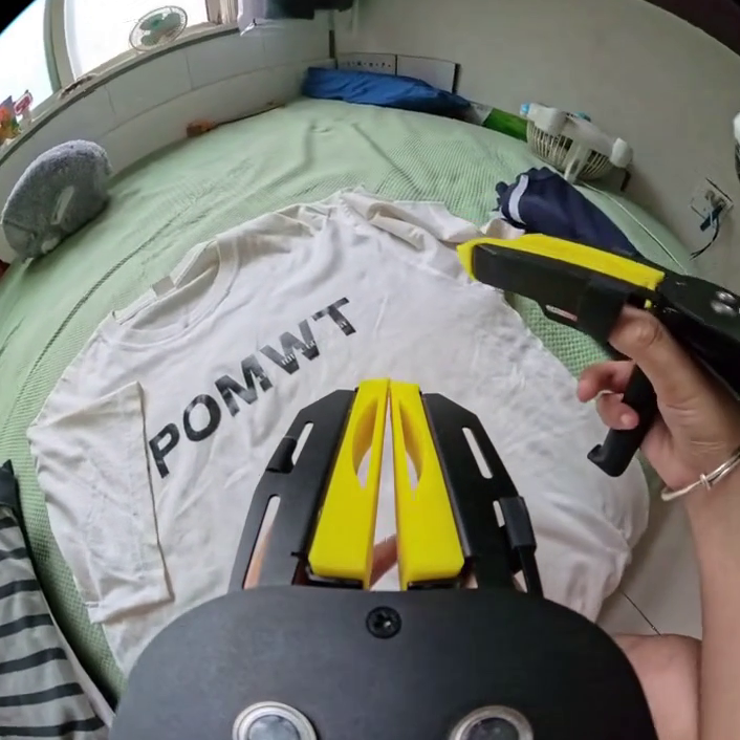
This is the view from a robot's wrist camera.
- the point at (550,471) camera range: 25.3 cm
- farther of the point at (494,181) and the point at (531,173): The point at (494,181)
- distance camera to the point at (165,225): 56.6 cm
- the point at (211,419) distance from viewpoint: 30.2 cm
- distance from camera to the point at (263,448): 28.5 cm
